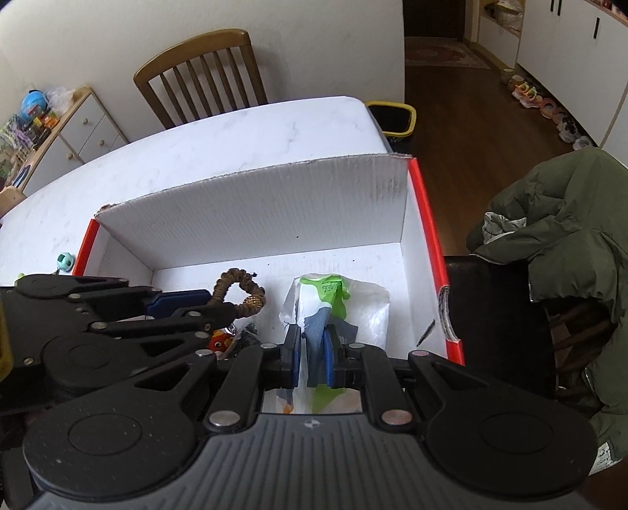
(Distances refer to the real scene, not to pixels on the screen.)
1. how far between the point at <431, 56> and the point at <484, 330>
~2307 millimeters
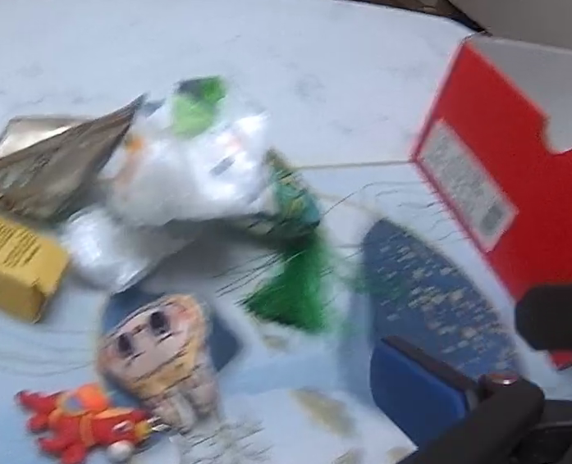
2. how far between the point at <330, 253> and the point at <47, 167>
~176 millimeters
